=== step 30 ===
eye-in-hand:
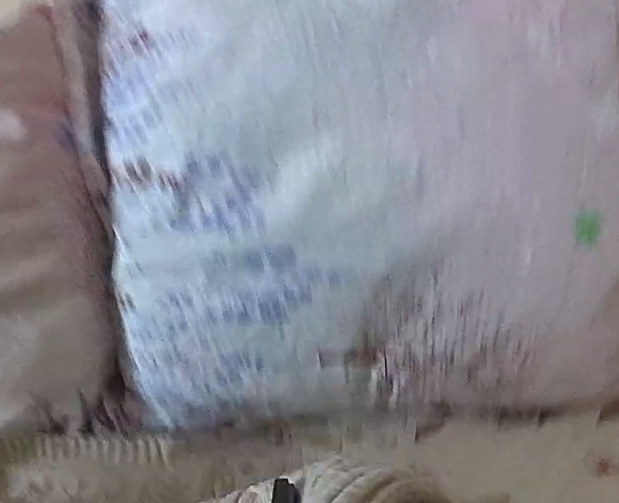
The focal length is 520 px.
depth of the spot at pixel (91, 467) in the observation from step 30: 295 mm
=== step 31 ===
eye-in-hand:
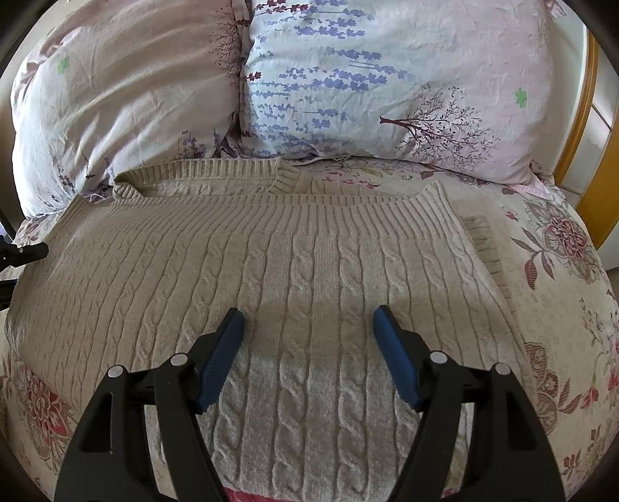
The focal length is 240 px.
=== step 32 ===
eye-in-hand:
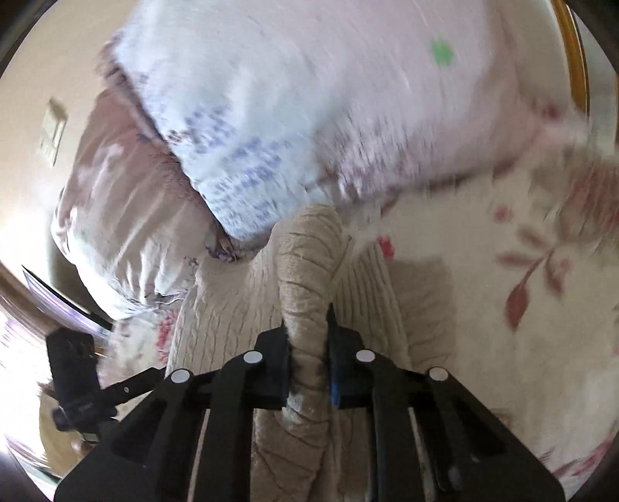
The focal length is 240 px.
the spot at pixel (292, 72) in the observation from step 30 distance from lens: 282 mm
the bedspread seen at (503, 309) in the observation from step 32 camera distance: 121 mm
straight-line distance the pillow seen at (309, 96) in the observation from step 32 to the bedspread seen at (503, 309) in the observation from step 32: 211 mm
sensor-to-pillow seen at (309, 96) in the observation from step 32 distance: 155 mm
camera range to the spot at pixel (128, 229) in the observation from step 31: 170 mm
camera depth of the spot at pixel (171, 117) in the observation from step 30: 300 mm
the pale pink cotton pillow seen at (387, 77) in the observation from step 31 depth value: 165 mm
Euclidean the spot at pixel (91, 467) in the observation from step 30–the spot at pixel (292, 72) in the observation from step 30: 275 mm
